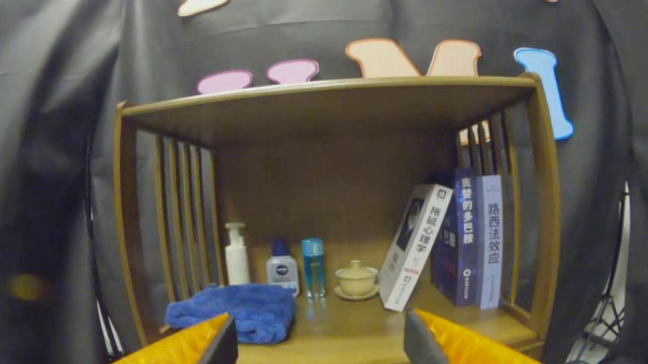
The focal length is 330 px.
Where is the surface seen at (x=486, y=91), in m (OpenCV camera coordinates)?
(0.215, -0.140, 0.388)

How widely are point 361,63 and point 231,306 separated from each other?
2.213 ft

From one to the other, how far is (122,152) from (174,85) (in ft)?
1.689

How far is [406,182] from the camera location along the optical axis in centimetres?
69.8

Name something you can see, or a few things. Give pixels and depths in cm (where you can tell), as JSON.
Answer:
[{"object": "crumpled blue cloth", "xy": [233, 312]}, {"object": "white pump bottle", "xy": [237, 254], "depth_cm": 62.9}, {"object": "white book", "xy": [413, 247], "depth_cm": 51.8}, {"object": "blue cap", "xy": [281, 249], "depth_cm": 63.5}, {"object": "countertop", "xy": [344, 335], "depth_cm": 44.1}, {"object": "small brown wooden cabinet", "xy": [334, 289], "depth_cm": 60.7}]

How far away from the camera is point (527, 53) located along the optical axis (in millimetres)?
778

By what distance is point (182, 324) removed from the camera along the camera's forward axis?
39.7cm

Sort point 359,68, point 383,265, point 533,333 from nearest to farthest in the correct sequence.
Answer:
point 533,333 < point 383,265 < point 359,68

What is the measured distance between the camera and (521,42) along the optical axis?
0.781 meters

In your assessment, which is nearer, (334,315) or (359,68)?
(334,315)

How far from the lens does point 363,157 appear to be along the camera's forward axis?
70.5cm

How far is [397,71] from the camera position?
75.9cm

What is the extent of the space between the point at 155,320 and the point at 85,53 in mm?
827

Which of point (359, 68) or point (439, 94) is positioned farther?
point (359, 68)

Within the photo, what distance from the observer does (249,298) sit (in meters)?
0.482

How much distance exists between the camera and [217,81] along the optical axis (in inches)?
31.00

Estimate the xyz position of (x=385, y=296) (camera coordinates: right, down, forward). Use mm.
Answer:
(108, 231, 543)

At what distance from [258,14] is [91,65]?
502 mm
